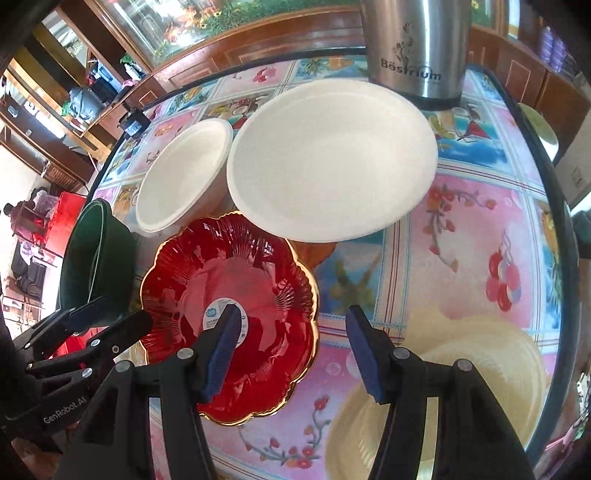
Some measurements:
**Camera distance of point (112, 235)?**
The camera is 185 mm from point (112, 235).

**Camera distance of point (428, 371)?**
The camera is 65 mm from point (428, 371).

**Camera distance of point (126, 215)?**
The camera is 270 mm from point (126, 215).

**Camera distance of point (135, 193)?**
The camera is 281 mm from point (135, 193).

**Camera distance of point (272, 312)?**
The camera is 162 mm from point (272, 312).

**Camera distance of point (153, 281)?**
The camera is 176 mm from point (153, 281).

